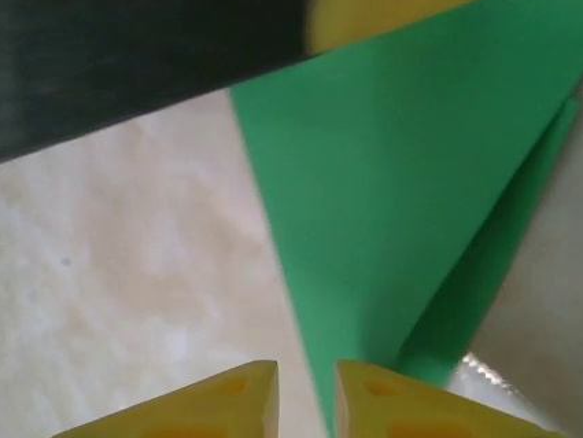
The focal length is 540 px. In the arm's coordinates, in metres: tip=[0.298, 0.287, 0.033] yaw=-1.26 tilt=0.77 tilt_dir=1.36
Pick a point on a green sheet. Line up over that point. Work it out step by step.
Green sheet: at (388, 144)
Going straight down, the gripper lands at: (382, 343)
Gap right in the image: about 0.002 m
Gap up in the image: about 0.041 m
Image right, in the arm's axes = (cos(yaw), sin(yaw)) = (cos(-1.26), sin(-1.26)) = (0.306, -0.952)
Image up, in the arm's axes = (-sin(yaw), cos(yaw)) = (0.952, 0.306)
Move = gap right * image right + gap up * image up = 0.002 * (0.306, -0.952) + 0.041 * (0.952, 0.306) = (0.040, 0.011) m
New position = tip + move = (0.298, 0.287) + (0.040, 0.011) = (0.338, 0.298) m
Length of the move = sqrt(0.040^2 + 0.011^2) = 0.041 m
Already lined up (within 0.02 m)? 0.041 >= 0.02, so no
